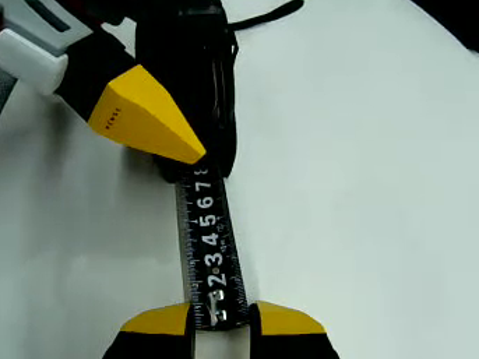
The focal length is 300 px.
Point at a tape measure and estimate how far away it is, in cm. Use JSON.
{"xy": [212, 274], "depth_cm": 11.4}
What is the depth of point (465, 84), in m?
0.21
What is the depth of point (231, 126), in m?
0.15
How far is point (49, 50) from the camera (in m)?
0.09
